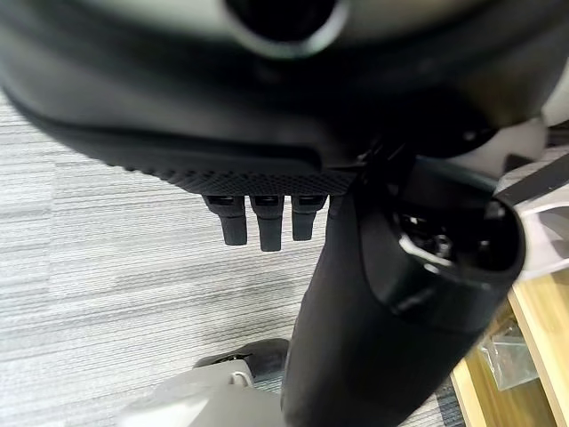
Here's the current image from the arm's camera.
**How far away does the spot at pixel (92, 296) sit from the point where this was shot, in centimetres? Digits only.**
50.1

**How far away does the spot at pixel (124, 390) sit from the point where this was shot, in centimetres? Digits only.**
47.9

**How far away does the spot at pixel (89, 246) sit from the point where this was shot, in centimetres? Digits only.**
52.8

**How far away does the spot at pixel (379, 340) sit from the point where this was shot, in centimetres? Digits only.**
5.7

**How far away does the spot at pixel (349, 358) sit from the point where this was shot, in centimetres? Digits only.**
6.4

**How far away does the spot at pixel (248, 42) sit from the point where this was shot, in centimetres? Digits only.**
4.2

